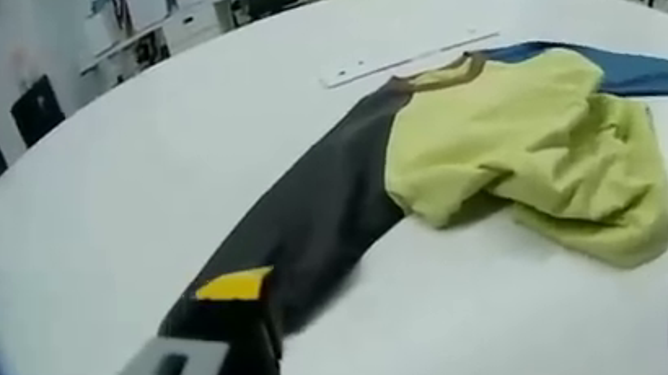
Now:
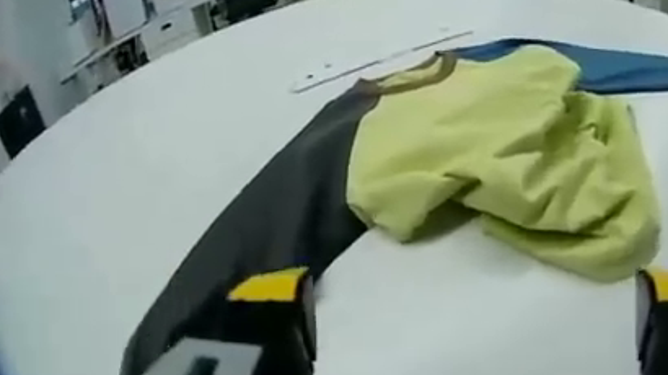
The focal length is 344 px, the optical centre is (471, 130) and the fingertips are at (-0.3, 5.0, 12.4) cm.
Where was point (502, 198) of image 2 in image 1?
[533, 188]
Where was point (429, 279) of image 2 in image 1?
[460, 265]
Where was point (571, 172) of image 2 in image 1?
[592, 167]
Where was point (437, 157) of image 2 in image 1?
[469, 151]
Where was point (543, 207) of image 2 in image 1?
[569, 197]
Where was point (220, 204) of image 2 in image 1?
[258, 194]
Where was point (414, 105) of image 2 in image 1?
[446, 102]
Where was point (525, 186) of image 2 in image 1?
[554, 178]
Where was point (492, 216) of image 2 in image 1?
[524, 204]
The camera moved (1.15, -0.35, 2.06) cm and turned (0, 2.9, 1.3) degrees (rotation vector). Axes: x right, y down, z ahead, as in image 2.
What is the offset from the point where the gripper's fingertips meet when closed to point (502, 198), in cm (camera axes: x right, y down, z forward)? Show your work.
In image 1: (533, 188)
Lens distortion: too large to triangulate
Estimated depth ≈ 21.0 cm
Right of the camera = (x - centre x) × depth / focal length = (502 - 471) × 21.0 / 344 = 1.9 cm
Down from the camera = (y - centre y) × depth / focal length = (198 - 130) × 21.0 / 344 = 4.2 cm
From the fingertips = (right, down, depth) - fingertips = (1.9, 4.2, 21.0) - (-0.3, 5.0, 12.4) = (2.2, -0.8, 8.6) cm
Would the fingertips close on that exact spot? no
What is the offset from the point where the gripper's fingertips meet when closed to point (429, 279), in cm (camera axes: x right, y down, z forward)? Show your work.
In image 1: (460, 265)
Lens distortion: too large to triangulate
Estimated depth ≈ 19.9 cm
Right of the camera ≈ -2.6 cm
Down from the camera ≈ 9.3 cm
From the fingertips = (right, down, depth) - fingertips = (-2.6, 9.3, 19.9) - (-0.3, 5.0, 12.4) = (-2.3, 4.3, 7.5) cm
Would the fingertips close on that exact spot? no
